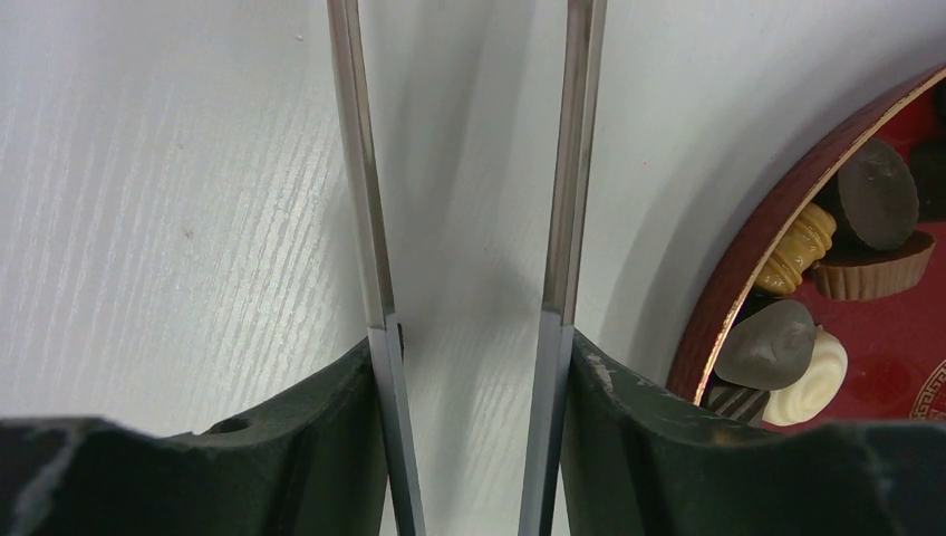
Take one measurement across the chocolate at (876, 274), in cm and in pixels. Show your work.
Real size ≈ 1.5 cm
Opposite edges: (872, 251), (880, 297)
Apparent size = sqrt((880 - 872)^2 + (297 - 251)^2) = 47 px
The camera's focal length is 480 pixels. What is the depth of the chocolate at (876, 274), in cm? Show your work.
Distance = focal length * real size / apparent size = 480 * 1.5 / 47 = 15.3 cm
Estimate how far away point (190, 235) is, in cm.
13.5
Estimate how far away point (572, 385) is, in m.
0.113
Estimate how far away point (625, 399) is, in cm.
8.7
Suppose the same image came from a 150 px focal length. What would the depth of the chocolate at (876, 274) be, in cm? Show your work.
Distance = focal length * real size / apparent size = 150 * 1.5 / 47 = 4.8 cm
